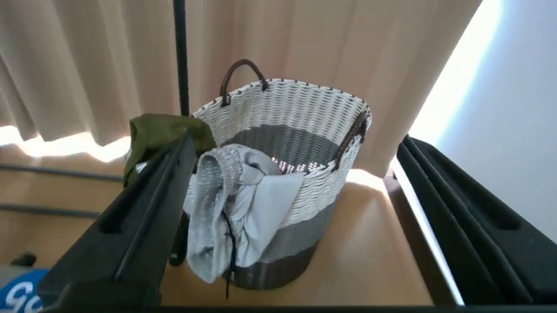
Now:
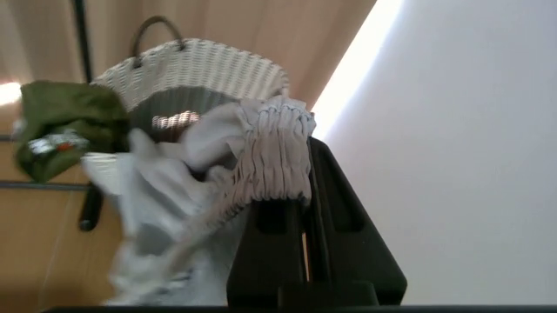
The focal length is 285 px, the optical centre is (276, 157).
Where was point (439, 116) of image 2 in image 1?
out of view
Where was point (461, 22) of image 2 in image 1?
out of view
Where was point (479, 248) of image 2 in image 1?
out of view
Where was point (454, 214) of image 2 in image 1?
out of view
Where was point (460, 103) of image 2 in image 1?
out of view
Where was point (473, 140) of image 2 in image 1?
out of view
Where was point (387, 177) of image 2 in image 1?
hidden
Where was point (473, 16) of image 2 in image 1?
out of view
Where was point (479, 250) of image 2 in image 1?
out of view
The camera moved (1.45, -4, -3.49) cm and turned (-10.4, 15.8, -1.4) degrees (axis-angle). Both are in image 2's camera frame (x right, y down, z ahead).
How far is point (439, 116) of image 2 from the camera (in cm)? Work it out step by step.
In image 1: out of view, so can't triangulate
Depth: about 73.1 cm
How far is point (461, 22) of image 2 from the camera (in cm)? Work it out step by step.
In image 1: out of view, so can't triangulate
Depth: about 70.2 cm
